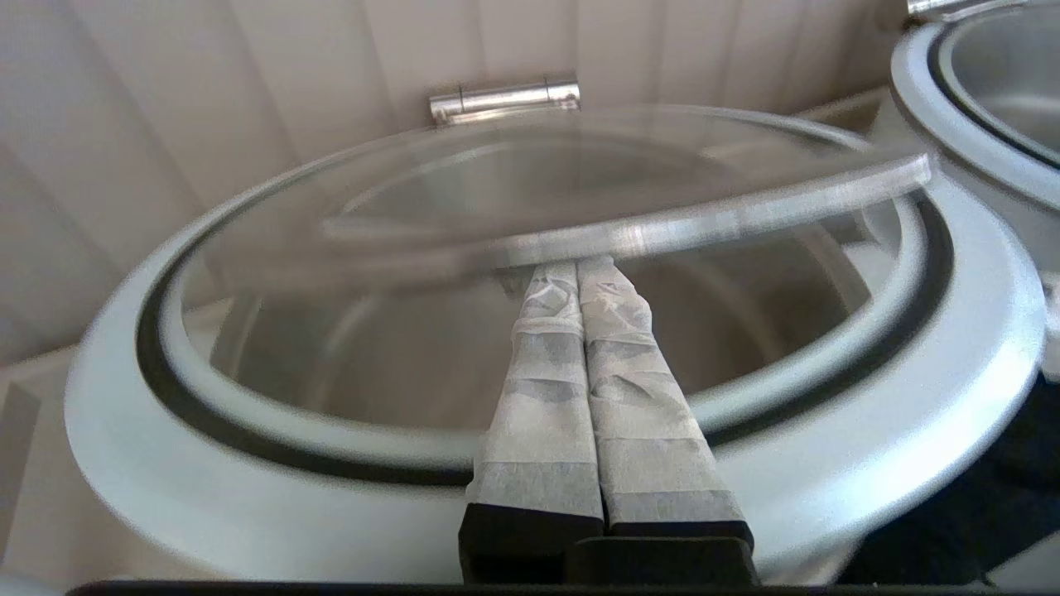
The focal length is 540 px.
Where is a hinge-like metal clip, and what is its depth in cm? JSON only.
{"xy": [504, 95], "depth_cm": 42.1}
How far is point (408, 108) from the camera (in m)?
0.420
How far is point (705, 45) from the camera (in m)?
0.487
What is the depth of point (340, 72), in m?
0.386
